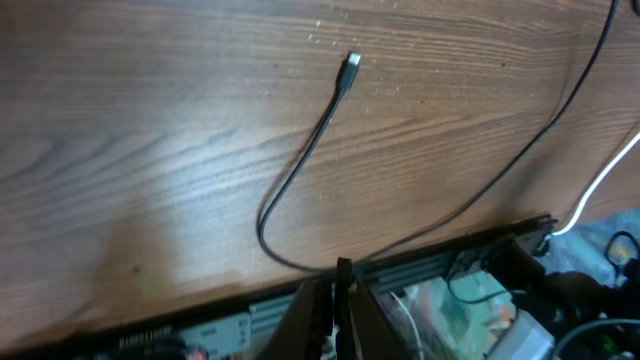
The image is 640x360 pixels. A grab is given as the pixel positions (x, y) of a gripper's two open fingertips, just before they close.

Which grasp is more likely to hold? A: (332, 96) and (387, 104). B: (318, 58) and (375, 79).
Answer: B

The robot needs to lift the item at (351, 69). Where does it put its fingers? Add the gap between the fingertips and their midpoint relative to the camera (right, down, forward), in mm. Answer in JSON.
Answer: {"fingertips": [[313, 72], [373, 84]], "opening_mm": 57, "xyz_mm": [19, -82, 261]}

